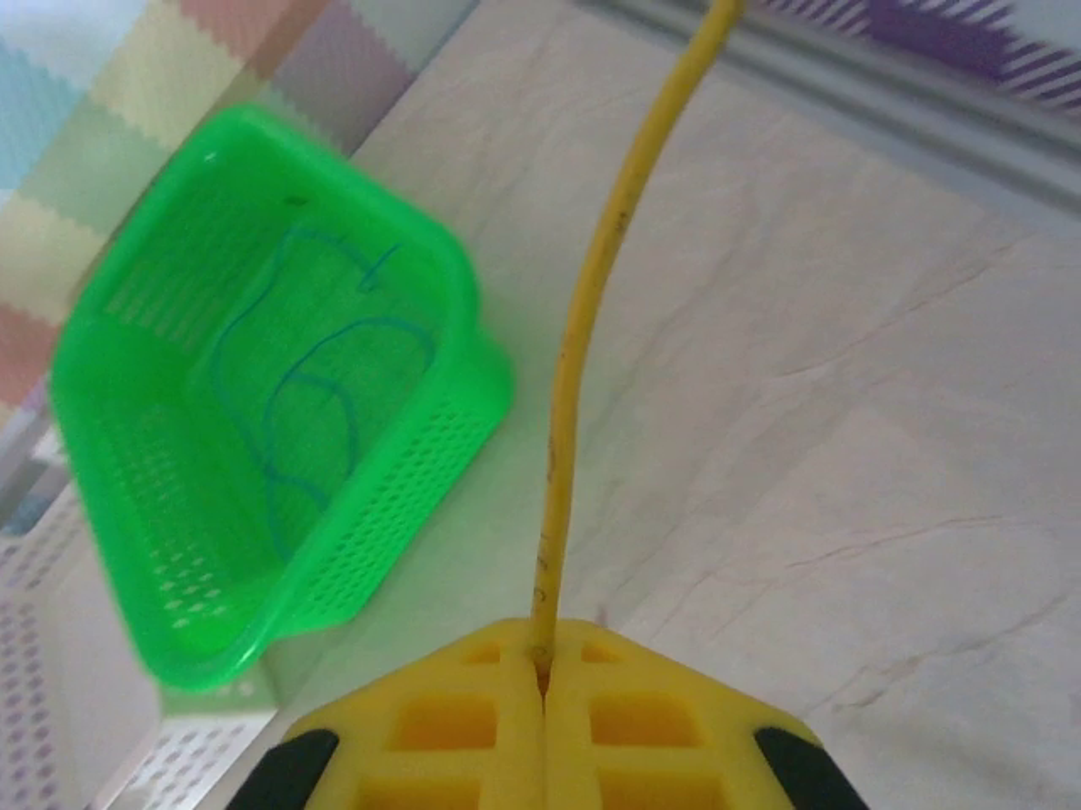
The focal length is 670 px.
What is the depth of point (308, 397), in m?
0.475
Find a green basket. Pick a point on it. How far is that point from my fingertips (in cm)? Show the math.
Where the fingertips would meet: at (543, 657), depth: about 9.3 cm
Green basket: at (279, 378), depth: about 50.0 cm
Ahead = object depth - fingertip depth = 50.0 - 9.3 = 40.7 cm
Right of the fingertips: about -19.2 cm
Down from the fingertips: about -5.7 cm
Total distance = sqrt(ahead^2 + right^2 + down^2) = sqrt(40.7^2 + (-19.2)^2 + (-5.7)^2) = 45.4 cm
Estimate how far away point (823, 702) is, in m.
0.257
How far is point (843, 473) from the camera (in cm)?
28.0
